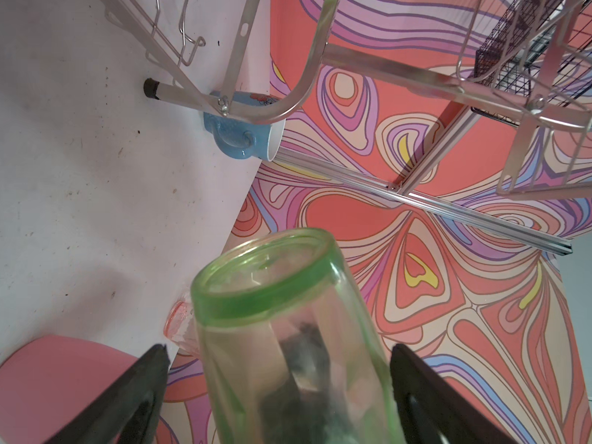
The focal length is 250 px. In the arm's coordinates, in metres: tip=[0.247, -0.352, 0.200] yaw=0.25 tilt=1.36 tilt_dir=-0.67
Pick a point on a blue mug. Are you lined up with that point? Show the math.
Blue mug: pixel (243, 139)
Where the gripper would land, going straight down: left of the image
Error right in the image ≈ 0.171 m
Error up in the image ≈ -0.199 m
Image right, in the arm's axes = (cos(yaw), sin(yaw)) = (cos(0.25), sin(0.25)) = (0.969, 0.247)
Image up, in the arm's axes = (-sin(yaw), cos(yaw)) = (-0.247, 0.969)
Move = error right × image right + error up × image up = 0.171 × (0.969, 0.247) + (-0.199) × (-0.247, 0.969) = (0.215, -0.151) m
New position = tip + move = (0.247, -0.352) + (0.215, -0.151) = (0.462, -0.503) m
Distance to move = √(0.215² + (-0.151)²) = 0.263 m
Lined up (within 0.02 m)? 0.263 ≥ 0.02, so no
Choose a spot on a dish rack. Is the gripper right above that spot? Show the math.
Dish rack: pixel (554, 53)
Where the gripper would land, going straight down: left of the image
Error right in the image ≈ 0.249 m
Error up in the image ≈ -0.056 m
Image right, in the arm's axes = (cos(yaw), sin(yaw)) = (cos(0.25), sin(0.25)) = (0.969, 0.247)
Image up, in the arm's axes = (-sin(yaw), cos(yaw)) = (-0.247, 0.969)
Move = error right × image right + error up × image up = 0.249 × (0.969, 0.247) + (-0.056) × (-0.247, 0.969) = (0.255, 0.007) m
New position = tip + move = (0.247, -0.352) + (0.255, 0.007) = (0.502, -0.345) m
Distance to move = √(0.255² + 0.007²) = 0.255 m
Lined up (within 0.02 m)? 0.255 ≥ 0.02, so no
